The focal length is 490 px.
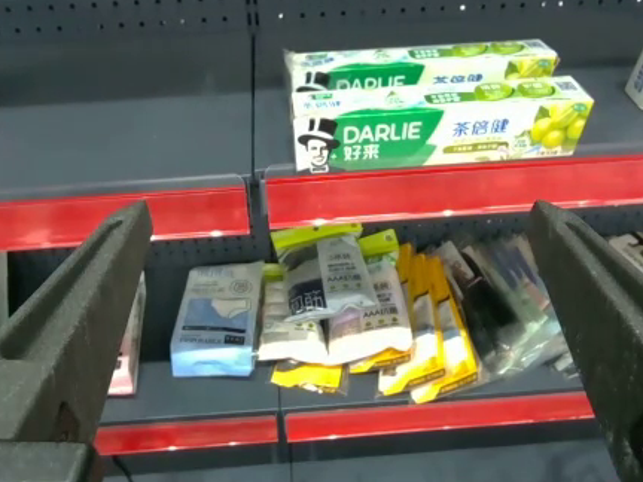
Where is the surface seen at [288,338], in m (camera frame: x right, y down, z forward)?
(-0.051, 0.149, 0.743)

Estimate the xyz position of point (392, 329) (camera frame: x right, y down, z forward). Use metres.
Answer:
(0.107, 0.134, 0.746)

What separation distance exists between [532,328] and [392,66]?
60.0cm

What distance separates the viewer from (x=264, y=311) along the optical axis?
78.0cm

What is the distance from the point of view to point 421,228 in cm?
88.9

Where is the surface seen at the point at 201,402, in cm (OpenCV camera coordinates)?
(-17.5, 23.6, 70.6)

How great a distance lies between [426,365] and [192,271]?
0.402 meters

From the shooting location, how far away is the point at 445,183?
0.403 meters

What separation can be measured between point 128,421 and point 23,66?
0.483m

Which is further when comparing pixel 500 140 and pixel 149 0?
pixel 149 0

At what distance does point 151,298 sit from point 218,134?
1.510ft

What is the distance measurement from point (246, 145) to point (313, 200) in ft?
0.264

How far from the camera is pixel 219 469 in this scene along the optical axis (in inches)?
37.40

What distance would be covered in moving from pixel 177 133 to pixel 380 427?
55.9cm

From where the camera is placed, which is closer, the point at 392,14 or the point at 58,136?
the point at 58,136

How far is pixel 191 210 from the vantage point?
387mm

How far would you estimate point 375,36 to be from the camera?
22.54 inches

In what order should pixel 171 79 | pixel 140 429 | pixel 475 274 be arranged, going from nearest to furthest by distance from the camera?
pixel 171 79 → pixel 140 429 → pixel 475 274

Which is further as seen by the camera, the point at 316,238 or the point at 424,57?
the point at 316,238

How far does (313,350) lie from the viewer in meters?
0.747

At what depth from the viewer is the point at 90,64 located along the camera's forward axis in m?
0.528

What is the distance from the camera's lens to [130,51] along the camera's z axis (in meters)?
0.548

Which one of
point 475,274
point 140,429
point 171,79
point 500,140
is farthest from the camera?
point 475,274
